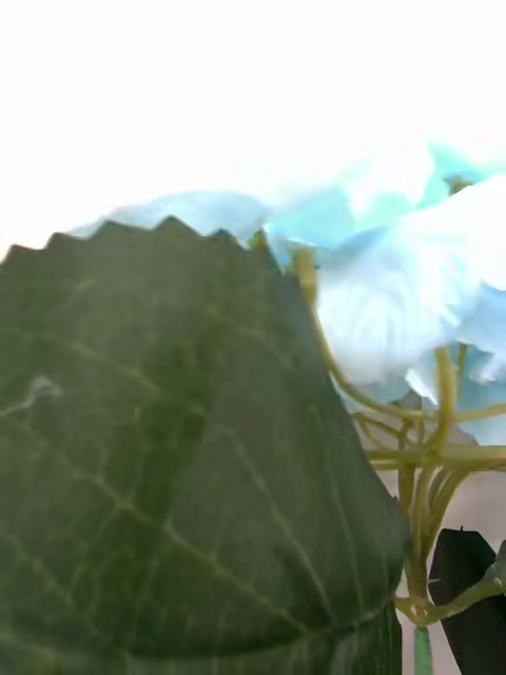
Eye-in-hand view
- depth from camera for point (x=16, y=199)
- 4.3 in
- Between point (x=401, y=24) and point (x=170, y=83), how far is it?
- 3.5 in
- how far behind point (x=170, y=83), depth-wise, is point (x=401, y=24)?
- 0.9 in
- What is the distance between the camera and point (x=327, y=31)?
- 5.5 in
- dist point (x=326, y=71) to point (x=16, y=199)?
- 4.2 in
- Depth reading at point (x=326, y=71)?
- 5.4 in
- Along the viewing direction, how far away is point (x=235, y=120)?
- 5.0 in
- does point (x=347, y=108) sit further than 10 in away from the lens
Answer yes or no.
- No
